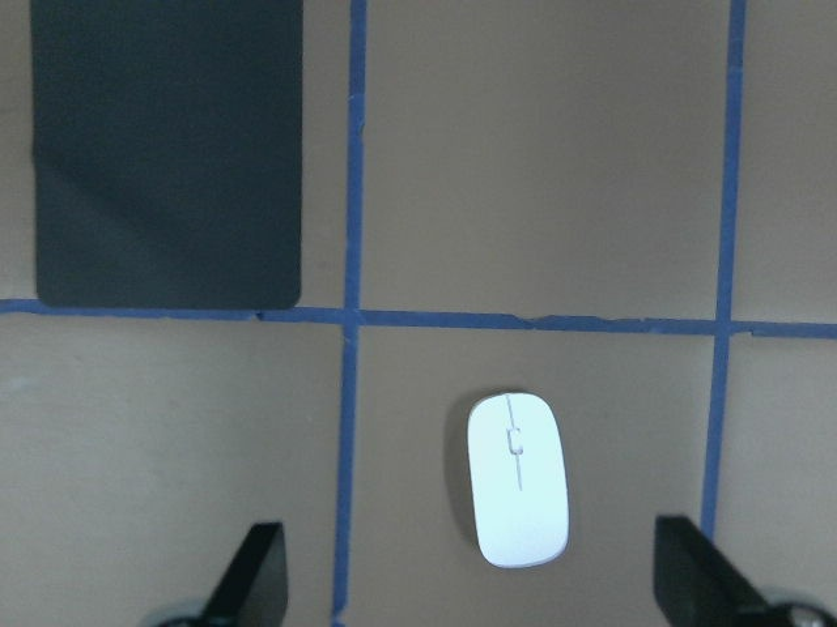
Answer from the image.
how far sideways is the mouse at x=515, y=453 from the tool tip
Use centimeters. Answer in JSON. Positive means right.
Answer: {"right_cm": 4.5}
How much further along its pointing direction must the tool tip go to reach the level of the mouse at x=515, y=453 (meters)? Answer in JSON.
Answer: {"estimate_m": 0.205}
